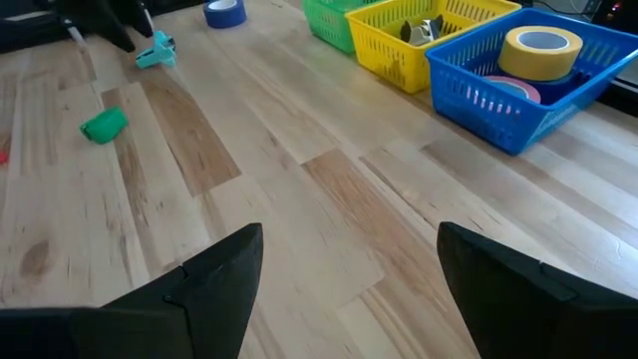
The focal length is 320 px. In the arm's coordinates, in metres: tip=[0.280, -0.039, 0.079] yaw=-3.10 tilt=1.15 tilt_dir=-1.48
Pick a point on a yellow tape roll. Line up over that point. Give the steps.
Yellow tape roll: pixel (541, 48)
Going straight down, the gripper lands at: (363, 334)
Offset right in the image ≈ 0.183 m
Offset up in the image ≈ 0.228 m
Image right, in the arm's axes = (cos(yaw), sin(yaw)) = (cos(-3.10), sin(-3.10)) = (-0.999, -0.042)
Image up, in the arm's axes = (-sin(yaw), cos(yaw)) = (0.042, -0.999)
Move = offset right × image right + offset up × image up = 0.183 × (-0.999, -0.042) + 0.228 × (0.042, -0.999) = (-0.173, -0.235) m
Goal = tip + move = (0.280, -0.039) + (-0.173, -0.235) = (0.107, -0.274) m
Length of the move = √((-0.173)² + (-0.235)²) = 0.292 m
Lined up before moving (within 0.02 m)? 0.292 ≥ 0.02, so no
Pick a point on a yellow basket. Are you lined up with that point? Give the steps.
Yellow basket: pixel (395, 59)
Going straight down, the gripper lands at: (363, 334)
Offset right in the image ≈ 0.052 m
Offset up in the image ≈ 0.244 m
Image right, in the arm's axes = (cos(yaw), sin(yaw)) = (cos(-3.10), sin(-3.10)) = (-0.999, -0.042)
Image up, in the arm's axes = (-sin(yaw), cos(yaw)) = (0.042, -0.999)
Move = offset right × image right + offset up × image up = 0.052 × (-0.999, -0.042) + 0.244 × (0.042, -0.999) = (-0.042, -0.246) m
Goal = tip + move = (0.280, -0.039) + (-0.042, -0.246) = (0.238, -0.285) m
Length of the move = √((-0.042)² + (-0.246)²) = 0.250 m
Lined up (within 0.02 m)? 0.250 ≥ 0.02, so no
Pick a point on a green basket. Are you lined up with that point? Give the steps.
Green basket: pixel (322, 15)
Going straight down, the gripper lands at: (363, 334)
Offset right in the image ≈ -0.019 m
Offset up in the image ≈ 0.356 m
Image right, in the arm's axes = (cos(yaw), sin(yaw)) = (cos(-3.10), sin(-3.10)) = (-0.999, -0.042)
Image up, in the arm's axes = (-sin(yaw), cos(yaw)) = (0.042, -0.999)
Move = offset right × image right + offset up × image up = -0.019 × (-0.999, -0.042) + 0.356 × (0.042, -0.999) = (0.034, -0.355) m
Goal = tip + move = (0.280, -0.039) + (0.034, -0.355) = (0.314, -0.394) m
Length of the move = √(0.034² + (-0.355)²) = 0.357 m
Lined up (within 0.02 m)? 0.357 ≥ 0.02, so no
